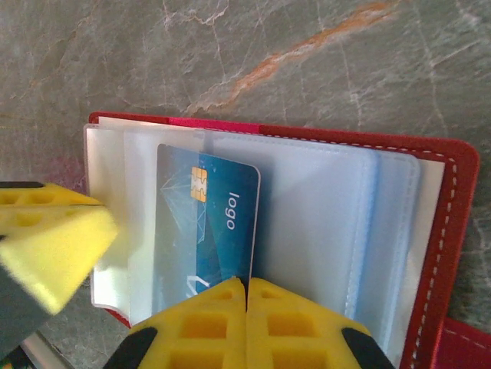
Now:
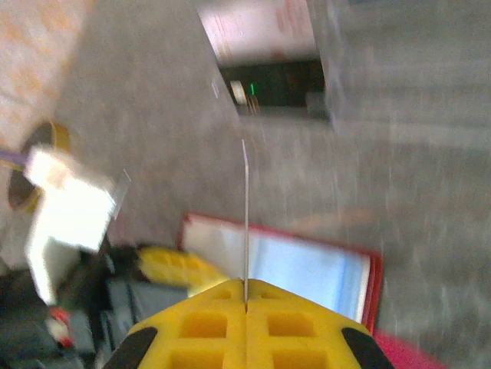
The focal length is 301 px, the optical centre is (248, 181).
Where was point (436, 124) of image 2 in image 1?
out of view
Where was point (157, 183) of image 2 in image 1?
[49, 86]
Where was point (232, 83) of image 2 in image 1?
out of view
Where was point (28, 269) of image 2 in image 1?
out of view
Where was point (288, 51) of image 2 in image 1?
out of view
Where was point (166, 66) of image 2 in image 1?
out of view
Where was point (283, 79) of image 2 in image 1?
out of view
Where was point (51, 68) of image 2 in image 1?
out of view
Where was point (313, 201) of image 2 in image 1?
[266, 20]
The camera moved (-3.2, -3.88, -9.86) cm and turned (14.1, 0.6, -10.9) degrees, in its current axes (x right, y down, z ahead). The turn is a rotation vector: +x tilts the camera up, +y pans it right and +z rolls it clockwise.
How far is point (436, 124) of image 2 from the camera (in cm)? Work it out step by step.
In image 1: out of view, so can't triangulate
Depth by eye: about 17.3 cm
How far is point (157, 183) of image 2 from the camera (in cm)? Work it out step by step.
In image 1: (49, 86)
Lens distortion: small
Corrected for the turn = (49, 86) rotated by (-14.1, -0.6, 10.9) degrees = (70, 129)
Disparity in x = 70 - 157 = -87 px
Pixels from centre = 70 - 248 = -178 px
Depth = (focal length * move right - pixels from centre * move ahead) / disparity = (301 * (-3.2) - (-178) * (-9.86)) / (-87) = (-963.2 - 1755.08) / (-87) = -2718.28 / (-87) = 31.2 cm
